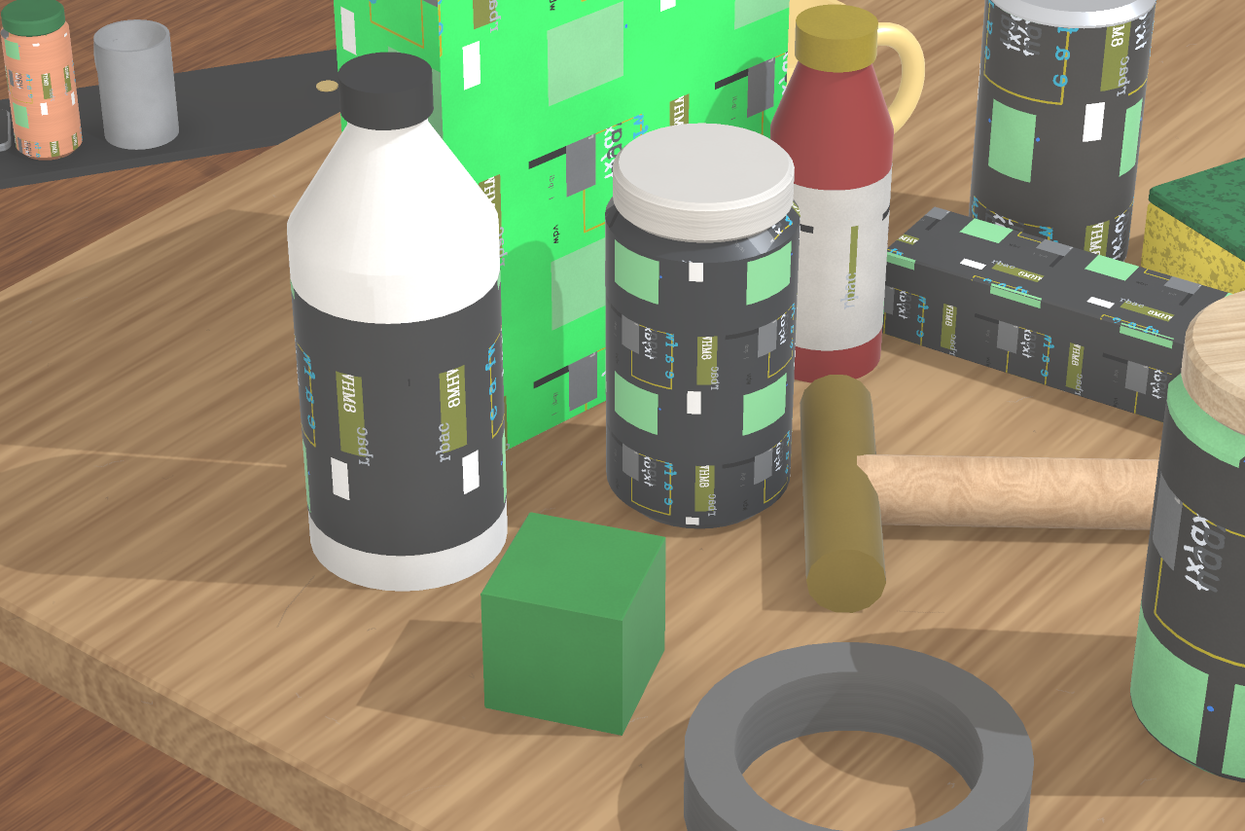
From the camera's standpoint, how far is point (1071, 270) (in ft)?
3.50

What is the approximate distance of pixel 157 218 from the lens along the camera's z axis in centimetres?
117.8

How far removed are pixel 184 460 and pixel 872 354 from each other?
0.27 meters

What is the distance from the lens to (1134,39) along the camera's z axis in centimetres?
107.3

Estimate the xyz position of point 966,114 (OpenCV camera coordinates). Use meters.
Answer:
(0.156, -0.136, 1.258)

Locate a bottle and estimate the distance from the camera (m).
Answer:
[837, 190], 1.022 m

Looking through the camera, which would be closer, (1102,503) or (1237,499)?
(1237,499)

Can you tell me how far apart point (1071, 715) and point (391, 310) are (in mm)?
256

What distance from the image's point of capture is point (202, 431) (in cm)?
104.0

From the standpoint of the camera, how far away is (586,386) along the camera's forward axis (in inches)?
41.16

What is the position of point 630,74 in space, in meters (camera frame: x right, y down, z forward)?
(0.003, -0.122, 0.992)

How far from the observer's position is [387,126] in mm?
882

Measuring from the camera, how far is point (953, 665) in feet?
2.90

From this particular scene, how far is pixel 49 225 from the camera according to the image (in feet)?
9.85

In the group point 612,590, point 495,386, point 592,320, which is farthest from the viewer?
point 592,320

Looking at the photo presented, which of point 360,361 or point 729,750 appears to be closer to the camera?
point 729,750

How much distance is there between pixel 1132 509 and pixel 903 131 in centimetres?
32.1

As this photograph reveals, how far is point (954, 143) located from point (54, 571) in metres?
0.47
